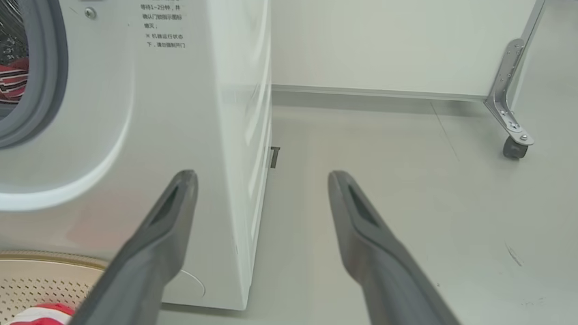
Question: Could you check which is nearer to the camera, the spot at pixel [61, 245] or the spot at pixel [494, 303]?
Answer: spot at pixel [61, 245]

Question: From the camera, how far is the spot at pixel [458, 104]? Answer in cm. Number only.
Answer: 99.5

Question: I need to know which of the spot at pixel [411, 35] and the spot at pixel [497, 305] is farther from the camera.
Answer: spot at pixel [411, 35]

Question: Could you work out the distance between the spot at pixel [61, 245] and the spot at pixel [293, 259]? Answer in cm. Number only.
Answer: 34.7

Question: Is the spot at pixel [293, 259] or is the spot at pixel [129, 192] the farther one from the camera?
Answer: spot at pixel [293, 259]

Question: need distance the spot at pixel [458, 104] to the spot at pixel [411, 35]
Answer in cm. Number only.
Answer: 30.5

